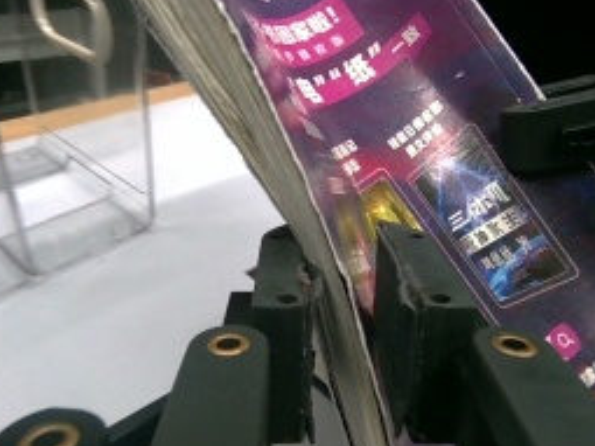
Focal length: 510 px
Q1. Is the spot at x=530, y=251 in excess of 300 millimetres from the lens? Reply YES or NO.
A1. NO

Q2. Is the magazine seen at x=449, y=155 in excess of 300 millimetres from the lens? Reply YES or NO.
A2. NO

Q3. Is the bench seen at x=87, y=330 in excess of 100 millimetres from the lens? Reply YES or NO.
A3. YES

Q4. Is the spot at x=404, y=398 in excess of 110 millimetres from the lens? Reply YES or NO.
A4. NO

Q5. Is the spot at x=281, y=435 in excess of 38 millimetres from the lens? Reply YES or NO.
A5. YES

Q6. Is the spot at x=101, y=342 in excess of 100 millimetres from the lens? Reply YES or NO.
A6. YES

